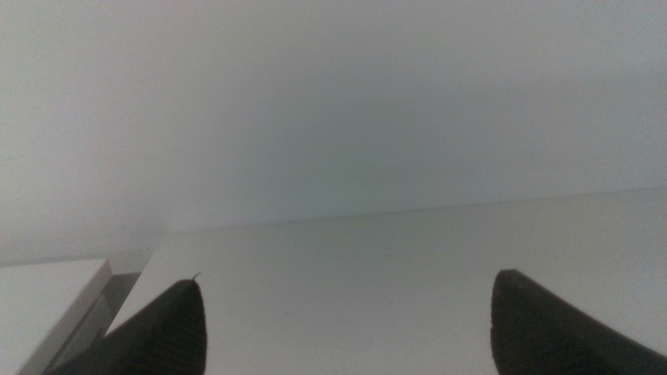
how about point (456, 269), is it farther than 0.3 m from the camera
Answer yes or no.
Yes.
